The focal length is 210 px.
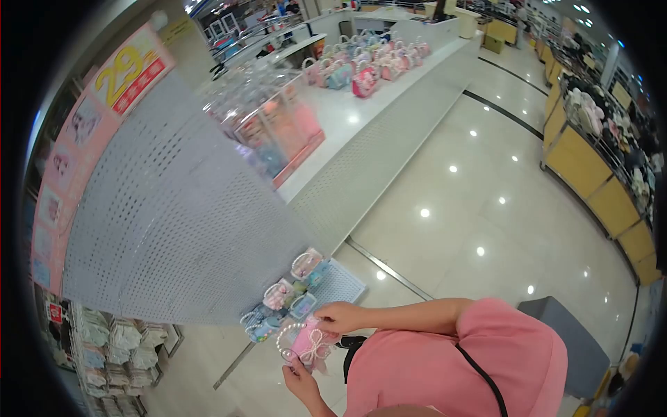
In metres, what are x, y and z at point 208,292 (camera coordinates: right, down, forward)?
(-0.464, 0.235, 0.580)

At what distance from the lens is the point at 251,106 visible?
0.498 m

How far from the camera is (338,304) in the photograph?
1.459 ft

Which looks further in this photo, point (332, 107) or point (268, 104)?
point (332, 107)

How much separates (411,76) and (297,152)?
85.1 centimetres

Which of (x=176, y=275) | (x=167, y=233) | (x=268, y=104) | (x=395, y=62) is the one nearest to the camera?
(x=167, y=233)

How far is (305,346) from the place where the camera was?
17.80 inches

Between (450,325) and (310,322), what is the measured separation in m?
0.324

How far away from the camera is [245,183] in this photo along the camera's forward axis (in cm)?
51.4

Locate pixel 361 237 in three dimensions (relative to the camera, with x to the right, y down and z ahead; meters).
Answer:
(0.130, 0.123, 1.743)

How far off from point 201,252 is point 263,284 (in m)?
0.415

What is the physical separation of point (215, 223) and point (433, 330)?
584 millimetres

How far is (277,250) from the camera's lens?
83.0 centimetres

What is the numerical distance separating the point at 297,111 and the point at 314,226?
0.551 meters

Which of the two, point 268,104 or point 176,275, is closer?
point 176,275

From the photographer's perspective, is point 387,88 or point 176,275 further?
point 387,88

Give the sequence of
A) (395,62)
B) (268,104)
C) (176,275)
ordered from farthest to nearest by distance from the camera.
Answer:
(395,62), (268,104), (176,275)

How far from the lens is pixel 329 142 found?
0.832m

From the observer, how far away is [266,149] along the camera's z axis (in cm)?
62.7

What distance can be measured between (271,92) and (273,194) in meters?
0.342

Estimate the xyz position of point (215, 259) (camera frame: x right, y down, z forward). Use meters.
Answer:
(-0.398, 0.113, 0.553)

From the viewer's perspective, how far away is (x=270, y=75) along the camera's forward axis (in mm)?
552

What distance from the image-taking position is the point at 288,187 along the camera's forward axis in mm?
776
